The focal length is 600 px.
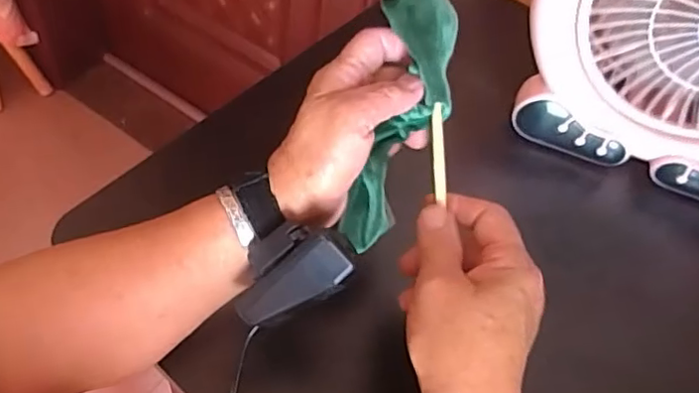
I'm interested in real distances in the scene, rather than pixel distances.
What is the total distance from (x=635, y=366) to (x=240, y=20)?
997mm

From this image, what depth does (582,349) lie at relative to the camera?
413mm

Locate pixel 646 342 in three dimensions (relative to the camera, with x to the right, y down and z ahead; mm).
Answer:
(194, 98, 428)

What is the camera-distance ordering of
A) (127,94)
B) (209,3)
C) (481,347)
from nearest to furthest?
(481,347)
(209,3)
(127,94)

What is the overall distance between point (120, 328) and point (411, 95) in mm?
213

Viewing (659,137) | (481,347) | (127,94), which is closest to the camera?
(481,347)

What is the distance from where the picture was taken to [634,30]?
0.44 meters

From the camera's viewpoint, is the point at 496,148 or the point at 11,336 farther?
the point at 496,148

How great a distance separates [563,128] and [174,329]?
1.088 feet

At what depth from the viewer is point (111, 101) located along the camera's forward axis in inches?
65.13

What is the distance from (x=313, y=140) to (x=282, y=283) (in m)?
0.08

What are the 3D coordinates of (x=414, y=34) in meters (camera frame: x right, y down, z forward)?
(0.034, -0.089, 0.346)

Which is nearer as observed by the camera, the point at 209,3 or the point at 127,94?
the point at 209,3

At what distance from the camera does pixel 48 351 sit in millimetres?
305

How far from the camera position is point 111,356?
0.33 metres

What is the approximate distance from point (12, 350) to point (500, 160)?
1.250 ft

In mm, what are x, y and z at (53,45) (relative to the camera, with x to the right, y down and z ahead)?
(-827, -424, 1599)

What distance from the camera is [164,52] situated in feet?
5.02

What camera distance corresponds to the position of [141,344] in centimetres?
33.3

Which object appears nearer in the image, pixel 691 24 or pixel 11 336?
pixel 11 336

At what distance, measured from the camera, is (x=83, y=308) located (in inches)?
12.32

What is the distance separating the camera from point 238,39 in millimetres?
1248

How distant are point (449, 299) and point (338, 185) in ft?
0.29
